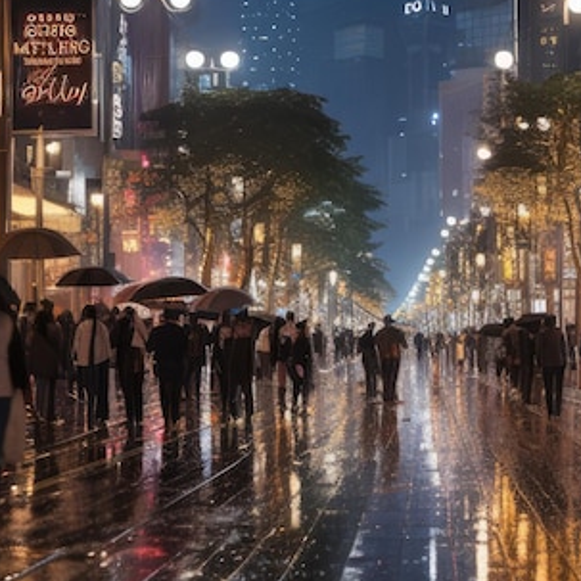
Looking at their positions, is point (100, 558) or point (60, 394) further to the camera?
point (60, 394)

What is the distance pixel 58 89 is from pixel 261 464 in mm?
21654

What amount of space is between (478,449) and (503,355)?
2567 cm

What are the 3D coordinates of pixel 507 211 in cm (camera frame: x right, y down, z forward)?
(850, -309, 7230)

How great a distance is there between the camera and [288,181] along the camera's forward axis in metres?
71.1

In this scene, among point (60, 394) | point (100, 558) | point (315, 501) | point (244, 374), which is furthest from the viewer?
point (60, 394)

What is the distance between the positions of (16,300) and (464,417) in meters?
18.8

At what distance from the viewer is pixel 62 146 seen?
69.4 m

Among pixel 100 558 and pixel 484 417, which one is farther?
pixel 484 417

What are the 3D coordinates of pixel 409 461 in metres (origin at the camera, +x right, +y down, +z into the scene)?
(1.48, 2.13, 23.04)

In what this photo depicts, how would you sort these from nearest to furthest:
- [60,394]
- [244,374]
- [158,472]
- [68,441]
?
[158,472] < [68,441] < [244,374] < [60,394]

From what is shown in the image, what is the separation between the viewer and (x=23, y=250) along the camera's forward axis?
32.1 metres

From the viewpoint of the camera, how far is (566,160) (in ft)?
209

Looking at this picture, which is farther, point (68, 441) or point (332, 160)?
point (332, 160)

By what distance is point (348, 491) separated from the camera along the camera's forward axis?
1875 cm

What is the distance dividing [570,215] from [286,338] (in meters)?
25.3

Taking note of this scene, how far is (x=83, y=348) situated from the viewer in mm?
30540

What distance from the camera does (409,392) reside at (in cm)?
4998

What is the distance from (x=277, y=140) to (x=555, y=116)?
12178mm

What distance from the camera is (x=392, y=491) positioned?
61.2ft

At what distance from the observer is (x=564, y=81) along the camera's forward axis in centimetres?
6230

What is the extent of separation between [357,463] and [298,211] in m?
53.2

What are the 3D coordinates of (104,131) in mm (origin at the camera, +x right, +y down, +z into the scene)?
(-7693, -6599, 77414)
